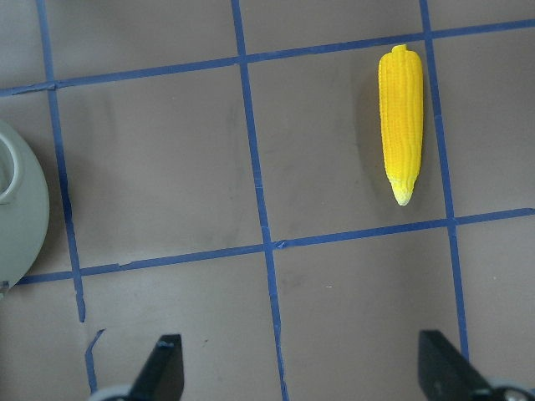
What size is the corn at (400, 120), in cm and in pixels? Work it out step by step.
Real size ≈ 18.8 cm
Endpoints: (400, 45), (400, 205)
Apparent size = 205 − 45 = 160 px
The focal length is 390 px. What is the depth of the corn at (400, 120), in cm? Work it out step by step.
Depth = focal length × real size / apparent size = 390 × 18.8 / 160 = 45.8 cm
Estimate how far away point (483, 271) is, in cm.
49.8
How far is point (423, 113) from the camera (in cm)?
46.1
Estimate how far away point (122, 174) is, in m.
0.49
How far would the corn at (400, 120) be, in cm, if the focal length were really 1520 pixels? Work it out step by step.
Depth = focal length × real size / apparent size = 1520 × 18.8 / 160 = 178.6 cm
